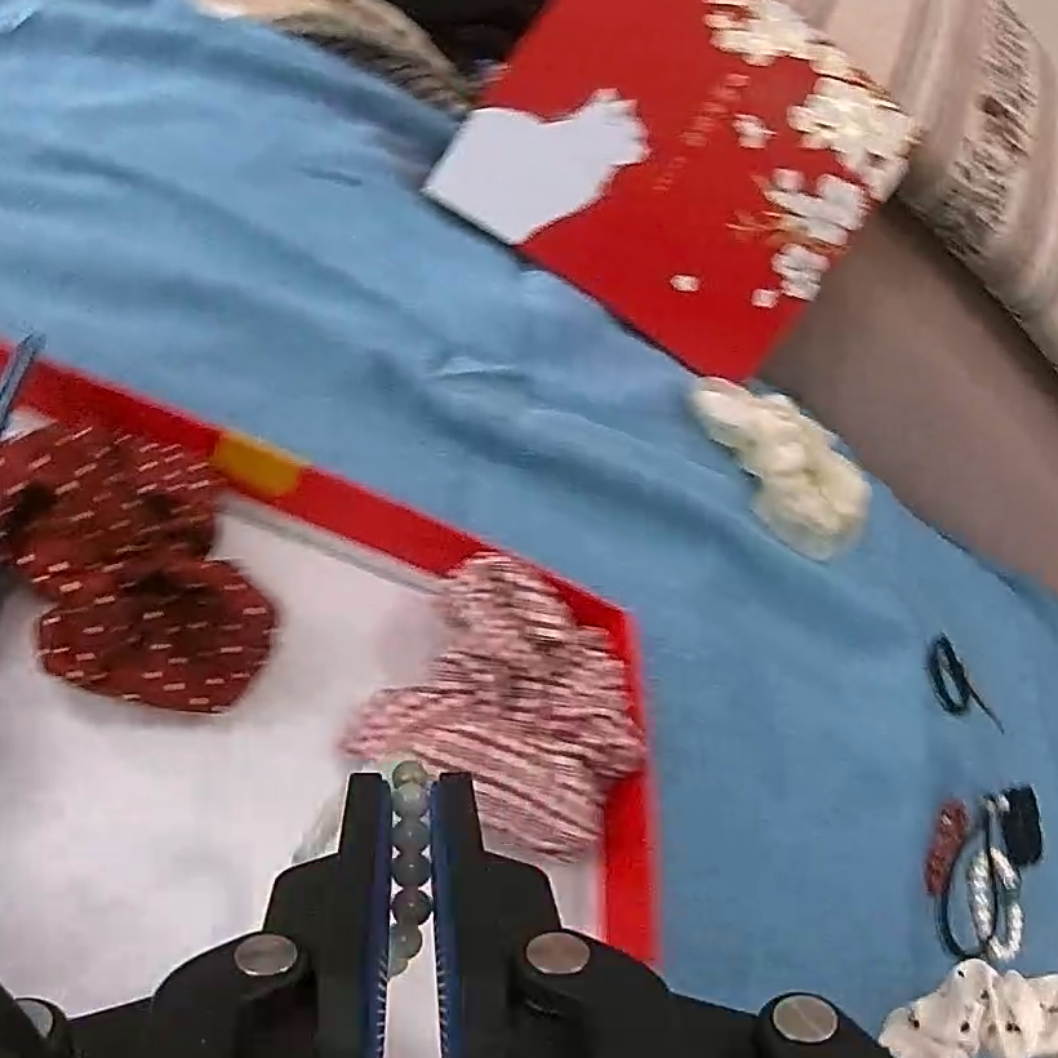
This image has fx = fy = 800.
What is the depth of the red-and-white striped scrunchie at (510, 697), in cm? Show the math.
Actual size ≈ 6.9 cm
Edges: (436, 658), (639, 765)
Size in pixels = √((639 - 436)² + (765 - 658)²) = 229 px
Distance from the camera = focal length · actual size / size in pixels = 800 · 6.9 / 229 = 24.1 cm
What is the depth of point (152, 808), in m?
0.181
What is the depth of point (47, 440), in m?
0.153
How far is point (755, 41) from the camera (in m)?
0.353
